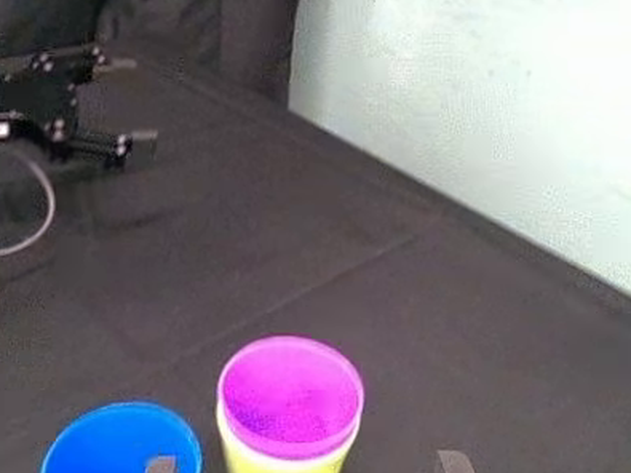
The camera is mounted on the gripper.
Say the depth of the purple cup at (291, 393). I need it in inches. Roughly is fine. Tell me briefly.
Answer: I'd say 12 in.
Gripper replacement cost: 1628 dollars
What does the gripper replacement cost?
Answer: 1628 dollars
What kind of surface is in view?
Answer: A dark, cloth-like surface
Find the real distance, not the image one, between the purple cup at (291, 393) and the spot at pixel (526, 195). I need it in inches. Roughly is fine. Tell me briefly.
Answer: Around 25 in.
In this picture, how far from the camera is the spot at pixel (526, 195)? I need it in inches. Roughly is fine. Tell me briefly.
Answer: 34 in.
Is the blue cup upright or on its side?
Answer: The blue cup is upright.
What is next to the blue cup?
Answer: A cup with a pink-purple top and a yellow lower part is next to it.
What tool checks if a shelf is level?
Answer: A spirit level
